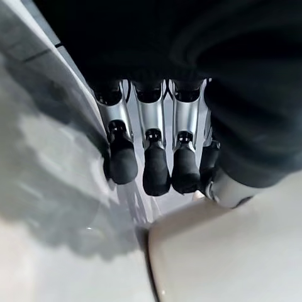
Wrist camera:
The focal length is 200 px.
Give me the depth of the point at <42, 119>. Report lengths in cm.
approx. 8.2 cm
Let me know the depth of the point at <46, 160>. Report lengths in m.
approx. 0.075 m
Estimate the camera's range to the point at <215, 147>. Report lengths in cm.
approx. 13.2 cm
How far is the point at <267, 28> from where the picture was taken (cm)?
approx. 4.2 cm
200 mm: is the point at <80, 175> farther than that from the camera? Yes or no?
no
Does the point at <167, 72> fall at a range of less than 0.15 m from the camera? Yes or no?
yes
